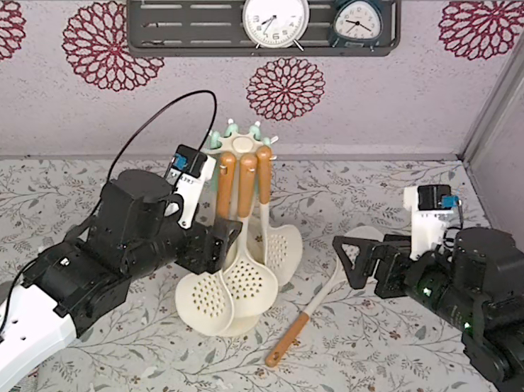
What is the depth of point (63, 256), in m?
0.521
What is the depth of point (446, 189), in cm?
62.6
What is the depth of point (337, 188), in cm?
118.5
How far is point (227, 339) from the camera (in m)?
0.952
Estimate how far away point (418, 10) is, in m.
0.997
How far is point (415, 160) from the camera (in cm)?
123.9
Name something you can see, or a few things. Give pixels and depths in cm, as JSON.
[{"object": "white alarm clock", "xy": [276, 10], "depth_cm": 88.9}, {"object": "dark green alarm clock", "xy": [359, 21], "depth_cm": 91.5}]
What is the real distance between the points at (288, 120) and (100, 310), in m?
0.823
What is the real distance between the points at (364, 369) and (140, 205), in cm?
59.7
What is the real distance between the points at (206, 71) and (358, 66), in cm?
31.9
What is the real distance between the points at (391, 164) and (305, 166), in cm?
20.1
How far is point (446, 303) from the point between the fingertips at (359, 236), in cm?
16.8
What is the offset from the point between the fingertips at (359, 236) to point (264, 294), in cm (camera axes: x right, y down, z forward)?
-11.2, 10.6, 15.4
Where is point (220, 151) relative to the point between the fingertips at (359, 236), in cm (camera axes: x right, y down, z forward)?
-19.5, -11.3, -4.8
